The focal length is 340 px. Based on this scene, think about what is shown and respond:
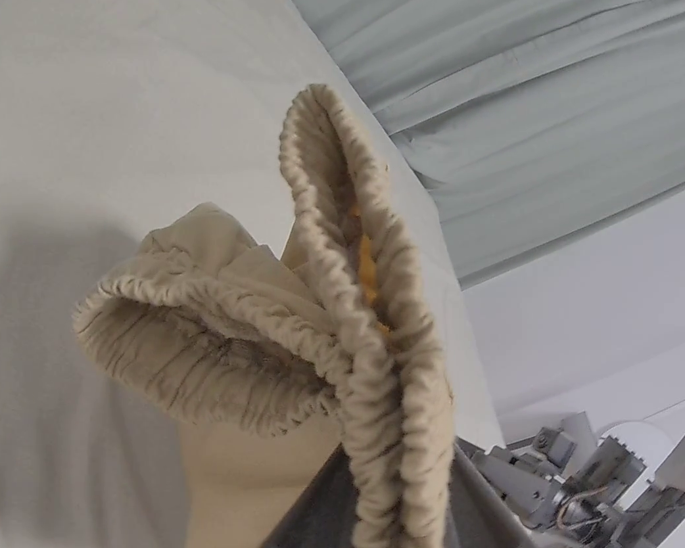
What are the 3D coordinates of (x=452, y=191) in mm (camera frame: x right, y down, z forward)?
(518, -392, 1534)

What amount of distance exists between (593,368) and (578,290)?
0.491 meters

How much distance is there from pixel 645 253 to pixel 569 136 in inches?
40.07

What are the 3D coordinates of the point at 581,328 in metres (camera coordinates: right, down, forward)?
(1.408, 0.342, 1.721)

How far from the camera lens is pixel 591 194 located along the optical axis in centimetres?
152.9

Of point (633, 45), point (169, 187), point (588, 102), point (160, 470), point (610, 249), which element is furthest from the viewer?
point (610, 249)

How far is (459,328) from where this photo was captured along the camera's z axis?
1.018 m

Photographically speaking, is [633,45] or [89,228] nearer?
[89,228]

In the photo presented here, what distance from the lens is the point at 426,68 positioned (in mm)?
1062

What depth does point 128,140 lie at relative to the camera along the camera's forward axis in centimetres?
23.5

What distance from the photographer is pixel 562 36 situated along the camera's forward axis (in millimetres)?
870

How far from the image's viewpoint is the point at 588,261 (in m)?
1.766

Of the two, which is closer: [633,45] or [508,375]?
[633,45]

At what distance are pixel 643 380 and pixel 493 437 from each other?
1899mm

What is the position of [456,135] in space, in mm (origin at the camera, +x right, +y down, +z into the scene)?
(452, -564, 1262)

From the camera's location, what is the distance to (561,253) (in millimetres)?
1871

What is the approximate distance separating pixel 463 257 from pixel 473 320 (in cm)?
43.4

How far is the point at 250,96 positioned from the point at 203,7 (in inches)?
6.15

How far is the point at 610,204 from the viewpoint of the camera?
62.67 inches

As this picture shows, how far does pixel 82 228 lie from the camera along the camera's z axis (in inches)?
7.35

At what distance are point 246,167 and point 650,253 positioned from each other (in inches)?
89.74

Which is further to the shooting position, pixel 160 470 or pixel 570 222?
pixel 570 222

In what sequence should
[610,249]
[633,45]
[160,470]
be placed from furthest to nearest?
[610,249] > [633,45] > [160,470]
